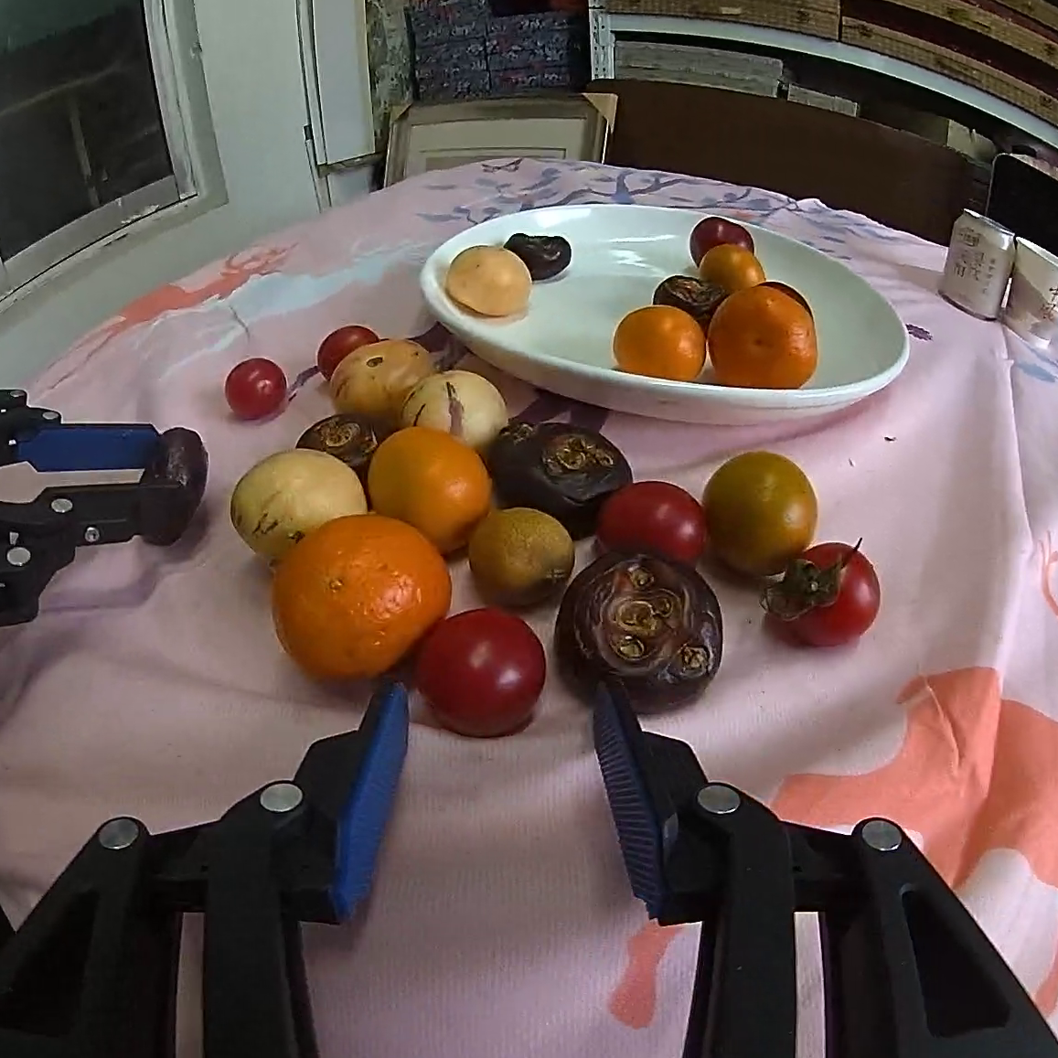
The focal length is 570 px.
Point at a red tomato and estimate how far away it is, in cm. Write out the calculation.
Position in the image: (481, 667)
Endpoints: (415, 672), (545, 672)
Size in the image = 545 - 415 = 130 px
Physical size ≈ 2.9 cm
Depth = focal length · physical size / size in the image = 570 · 2.9 / 130 = 12.7 cm
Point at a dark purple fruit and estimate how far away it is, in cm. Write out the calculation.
Position in the image: (638, 622)
Endpoints: (559, 610), (721, 654)
Size in the image = √((721 - 559)² + (654 - 610)²) = 168 px
Physical size ≈ 4.1 cm
Depth = focal length · physical size / size in the image = 570 · 4.1 / 168 = 13.9 cm
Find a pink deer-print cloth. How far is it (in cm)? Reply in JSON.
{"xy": [522, 993], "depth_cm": 8.4}
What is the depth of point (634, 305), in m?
0.284
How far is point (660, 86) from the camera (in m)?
0.913
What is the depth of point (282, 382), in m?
0.237
